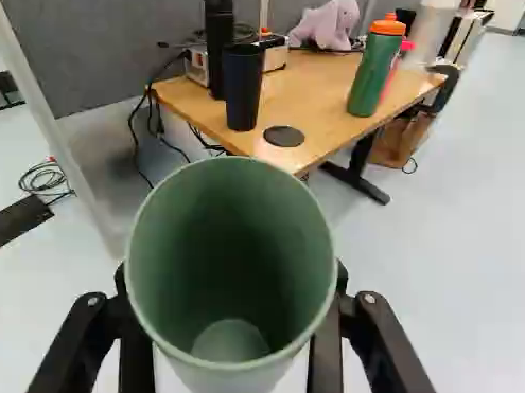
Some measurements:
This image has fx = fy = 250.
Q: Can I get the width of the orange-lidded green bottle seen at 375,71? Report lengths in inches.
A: Probably around 2.5 in.
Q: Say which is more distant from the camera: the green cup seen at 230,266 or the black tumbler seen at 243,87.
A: Farther: the black tumbler
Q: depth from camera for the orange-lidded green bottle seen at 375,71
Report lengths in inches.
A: Depth: 22.0 in.
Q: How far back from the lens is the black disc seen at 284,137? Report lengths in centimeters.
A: 55.5 cm from the camera.
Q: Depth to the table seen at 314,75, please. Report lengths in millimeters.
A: The table seen at 314,75 sits about 863 mm away.
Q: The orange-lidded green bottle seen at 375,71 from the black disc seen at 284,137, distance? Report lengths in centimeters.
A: Roughly 25.1 cm.
